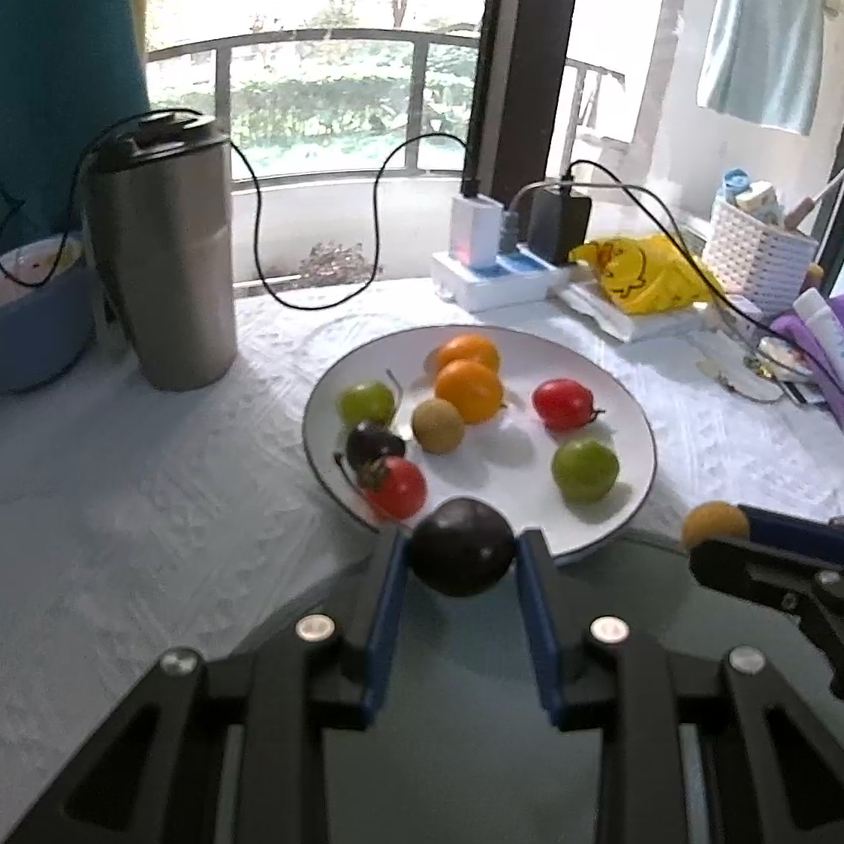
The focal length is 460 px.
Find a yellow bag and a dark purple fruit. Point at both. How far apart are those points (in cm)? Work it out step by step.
Yellow bag: pixel (640, 275), depth ~ 33.8 cm
Dark purple fruit: pixel (461, 556), depth ~ 11.2 cm
Gap across the image ~ 21.5 cm
Depth gap = 33.8 - 11.2 = 22.6 cm
Total distance = sqrt(gap across the image**2 + depth gap**2) = sqrt(21.5**2 + 22.6**2) = 31.2 cm
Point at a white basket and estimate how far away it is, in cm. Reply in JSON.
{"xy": [761, 252], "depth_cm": 35.8}
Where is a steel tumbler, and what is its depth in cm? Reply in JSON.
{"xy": [164, 245], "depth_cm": 19.6}
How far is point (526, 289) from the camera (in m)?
0.380
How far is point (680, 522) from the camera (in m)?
0.224
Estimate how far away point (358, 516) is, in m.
0.169
